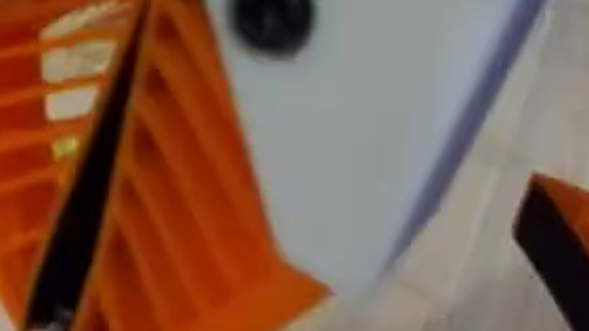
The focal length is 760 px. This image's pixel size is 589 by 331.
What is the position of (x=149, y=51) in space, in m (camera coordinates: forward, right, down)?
(0.119, -0.023, -0.018)

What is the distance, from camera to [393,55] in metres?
0.097

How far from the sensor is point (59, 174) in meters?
0.147

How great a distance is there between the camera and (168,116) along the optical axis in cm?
12.3

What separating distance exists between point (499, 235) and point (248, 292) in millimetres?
371

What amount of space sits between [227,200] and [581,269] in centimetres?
9.8

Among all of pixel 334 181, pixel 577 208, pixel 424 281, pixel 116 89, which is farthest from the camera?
pixel 424 281

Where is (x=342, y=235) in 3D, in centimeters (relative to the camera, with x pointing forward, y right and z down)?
(10.7, 0.6, 1.0)

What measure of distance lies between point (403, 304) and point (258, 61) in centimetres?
32.3

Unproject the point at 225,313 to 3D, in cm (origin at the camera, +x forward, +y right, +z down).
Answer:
(12.6, -1.2, 2.4)

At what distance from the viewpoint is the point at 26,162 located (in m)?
0.147

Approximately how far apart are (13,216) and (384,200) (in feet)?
0.267

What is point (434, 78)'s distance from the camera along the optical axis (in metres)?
0.097

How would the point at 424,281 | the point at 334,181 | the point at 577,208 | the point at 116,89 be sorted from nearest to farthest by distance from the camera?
the point at 334,181 → the point at 116,89 → the point at 577,208 → the point at 424,281

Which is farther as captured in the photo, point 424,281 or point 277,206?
point 424,281

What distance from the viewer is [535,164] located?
1.779 feet

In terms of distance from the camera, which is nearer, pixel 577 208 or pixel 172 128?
pixel 172 128

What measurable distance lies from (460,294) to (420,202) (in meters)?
0.334

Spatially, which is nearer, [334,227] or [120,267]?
[334,227]

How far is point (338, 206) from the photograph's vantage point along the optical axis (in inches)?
4.15

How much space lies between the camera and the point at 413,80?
9.7 cm

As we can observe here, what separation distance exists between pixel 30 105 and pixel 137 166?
34 mm

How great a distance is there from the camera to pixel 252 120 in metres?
0.108
